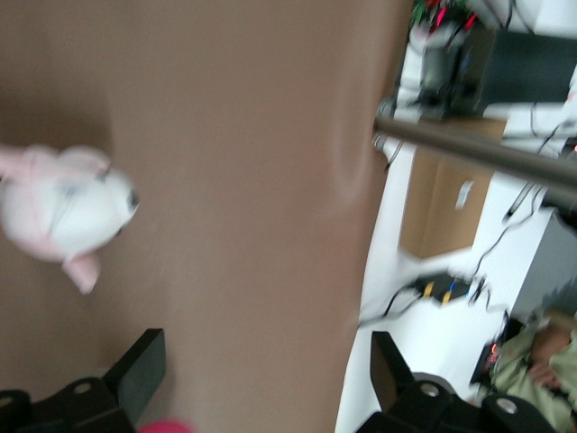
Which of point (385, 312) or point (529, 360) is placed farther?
point (529, 360)

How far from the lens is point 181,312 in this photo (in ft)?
1.96

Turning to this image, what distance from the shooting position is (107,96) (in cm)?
43.0

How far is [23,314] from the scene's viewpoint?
483mm

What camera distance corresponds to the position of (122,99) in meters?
0.44

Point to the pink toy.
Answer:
[167,426]

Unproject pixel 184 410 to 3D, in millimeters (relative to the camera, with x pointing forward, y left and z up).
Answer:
(690, 213, -379)

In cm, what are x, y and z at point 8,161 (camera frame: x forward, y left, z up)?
(29.9, 24.4, 5.1)

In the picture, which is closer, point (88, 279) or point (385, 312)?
point (88, 279)

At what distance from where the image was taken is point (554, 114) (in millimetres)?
819

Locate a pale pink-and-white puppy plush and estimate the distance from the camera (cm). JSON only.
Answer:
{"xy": [63, 203], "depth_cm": 30.7}

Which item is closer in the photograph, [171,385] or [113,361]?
[113,361]

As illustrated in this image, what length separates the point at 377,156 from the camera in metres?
0.64

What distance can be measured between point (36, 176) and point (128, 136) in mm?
167

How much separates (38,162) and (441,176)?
2.045 feet

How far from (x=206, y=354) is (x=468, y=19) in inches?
30.46

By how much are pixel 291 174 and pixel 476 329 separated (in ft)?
2.88

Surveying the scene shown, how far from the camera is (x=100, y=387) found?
0.11 metres

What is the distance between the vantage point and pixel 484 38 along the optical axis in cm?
55.1
